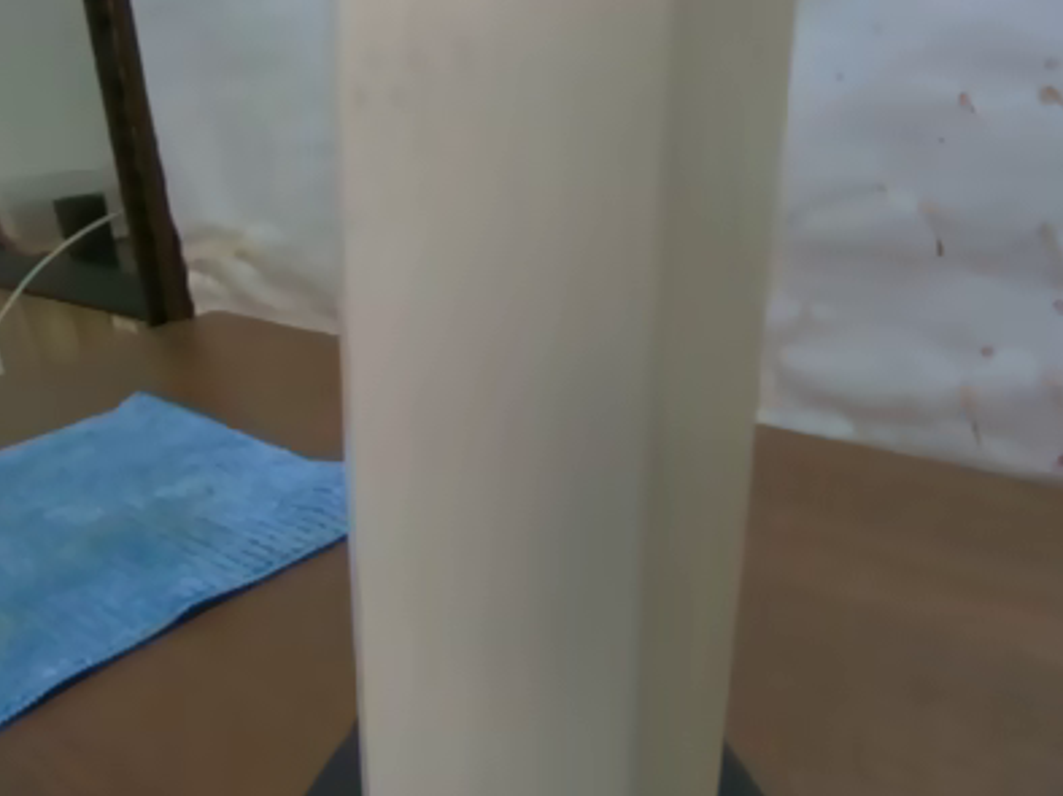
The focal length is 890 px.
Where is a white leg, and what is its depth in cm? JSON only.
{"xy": [562, 93], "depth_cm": 4.8}
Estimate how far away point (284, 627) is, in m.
0.388
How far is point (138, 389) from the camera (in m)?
0.697
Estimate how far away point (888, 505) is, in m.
0.435
